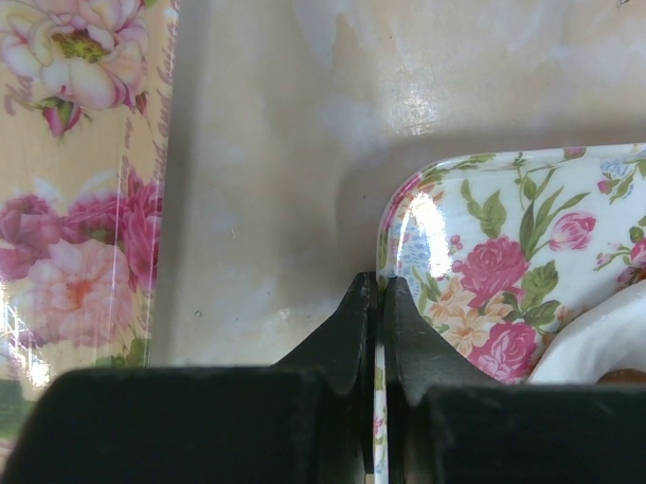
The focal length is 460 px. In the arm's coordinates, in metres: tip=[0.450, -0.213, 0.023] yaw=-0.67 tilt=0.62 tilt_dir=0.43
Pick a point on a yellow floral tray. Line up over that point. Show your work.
Yellow floral tray: at (49, 45)
Spot straight below the gripper: (378, 288)
Offset right in the picture: about -0.078 m
Offset up in the picture: about 0.072 m
Picture right, in the arm's axes = (cos(yaw), sin(yaw)) = (cos(-0.67), sin(-0.67)) = (0.784, -0.621)
Picture up, in the arm's axes = (-sin(yaw), cos(yaw)) = (0.621, 0.784)
Move = offset right * picture right + offset up * picture up = -0.078 * (0.784, -0.621) + 0.072 * (0.621, 0.784) = (-0.016, 0.105) m
Goal = tip + move = (0.450, -0.213) + (-0.016, 0.105) = (0.434, -0.108) m
Distance to move = sqrt((-0.016)^2 + 0.105^2) = 0.106 m
Lined up before the move (within 0.02 m)? 0.106 >= 0.02, so no
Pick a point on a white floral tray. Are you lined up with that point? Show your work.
White floral tray: at (522, 234)
Spot straight below the gripper: (378, 288)
Offset right in the picture: about 0.053 m
Offset up in the picture: about 0.013 m
Picture right, in the arm's axes = (cos(yaw), sin(yaw)) = (cos(-0.67), sin(-0.67)) = (0.784, -0.621)
Picture up, in the arm's axes = (-sin(yaw), cos(yaw)) = (0.621, 0.784)
Move = offset right * picture right + offset up * picture up = 0.053 * (0.784, -0.621) + 0.013 * (0.621, 0.784) = (0.050, -0.023) m
Goal = tip + move = (0.450, -0.213) + (0.050, -0.023) = (0.500, -0.236) m
Distance to move = sqrt(0.050^2 + (-0.023)^2) = 0.055 m
Lined up (within 0.02 m)? 0.055 >= 0.02, so no
